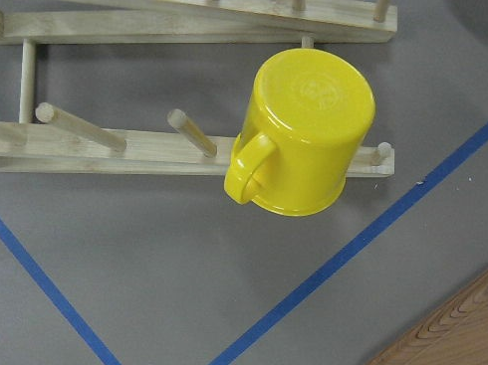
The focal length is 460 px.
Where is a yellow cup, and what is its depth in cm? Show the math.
Location: (311, 107)
Opposite edges: (277, 212), (329, 54)
Span in pixels = sqrt((329 - 277)**2 + (212 - 54)**2) = 166 px
True span ~ 9.3 cm
Depth = focal length * true span / span in pixels = 460 * 9.3 / 166 = 25.8 cm
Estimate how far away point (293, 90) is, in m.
0.24
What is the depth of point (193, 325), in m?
0.35
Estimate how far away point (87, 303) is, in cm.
35.4
